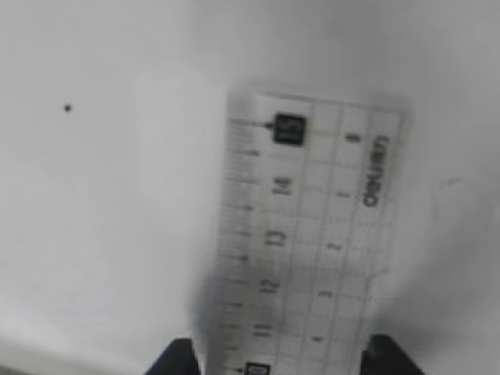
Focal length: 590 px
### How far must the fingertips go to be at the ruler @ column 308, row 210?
3.5 centimeters

